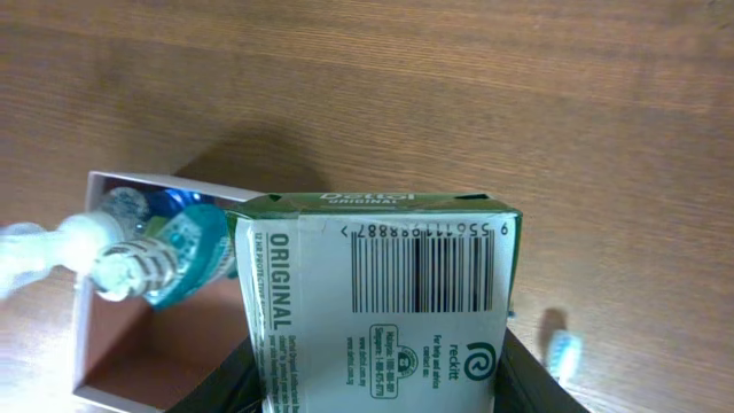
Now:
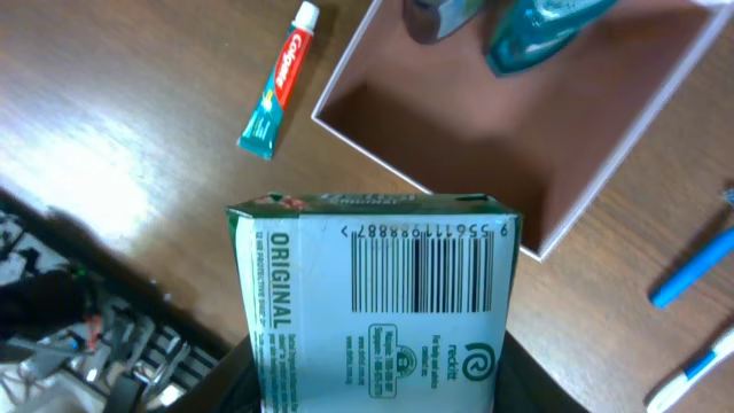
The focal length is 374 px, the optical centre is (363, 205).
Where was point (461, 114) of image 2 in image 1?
[233, 306]
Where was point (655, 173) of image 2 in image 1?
hidden
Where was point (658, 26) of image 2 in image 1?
hidden
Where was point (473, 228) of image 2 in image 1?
moved
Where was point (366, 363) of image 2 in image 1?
moved
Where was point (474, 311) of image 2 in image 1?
moved
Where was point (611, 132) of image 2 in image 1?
hidden
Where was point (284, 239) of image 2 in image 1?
moved
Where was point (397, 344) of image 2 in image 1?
moved
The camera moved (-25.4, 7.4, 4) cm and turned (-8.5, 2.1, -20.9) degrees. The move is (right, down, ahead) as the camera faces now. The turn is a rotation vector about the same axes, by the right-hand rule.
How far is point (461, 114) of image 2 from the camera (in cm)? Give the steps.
Same point in image 1: (233, 306)
Lens distortion: small
Without the rotation = (233, 306) rotated by (8.5, -2.1, 20.9) degrees = (203, 196)
Disparity in x = 203 − 461 = -258 px
Pixels from centre = 203 − 363 = -160 px
Depth = (focal length × move right − pixels from centre × move ahead) ÷ disparity = (374 × (-25.4) − (-160) × 4) ÷ (-258) = (-9499.6 − (-640)) ÷ (-258) = -8859.6 ÷ (-258) = 34.3 cm
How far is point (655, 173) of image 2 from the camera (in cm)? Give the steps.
Same point in image 1: hidden, so can't triangulate
Depth by eye ≈ 32.2 cm
